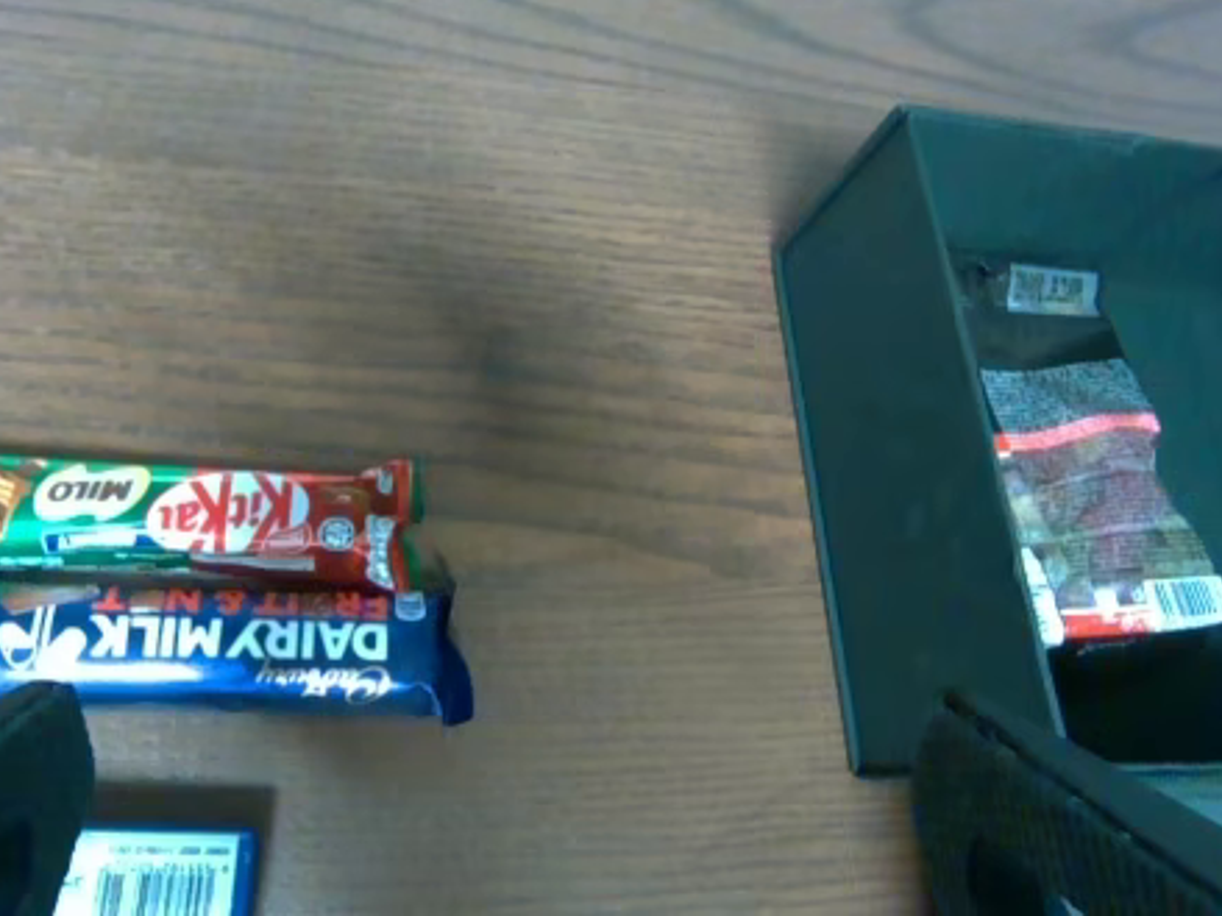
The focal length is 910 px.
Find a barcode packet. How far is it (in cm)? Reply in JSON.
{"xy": [1120, 577], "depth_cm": 26.8}
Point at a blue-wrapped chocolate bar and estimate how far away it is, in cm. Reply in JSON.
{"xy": [335, 652], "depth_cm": 23.0}
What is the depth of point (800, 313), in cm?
30.9
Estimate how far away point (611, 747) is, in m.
0.252
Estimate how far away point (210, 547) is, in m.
0.233
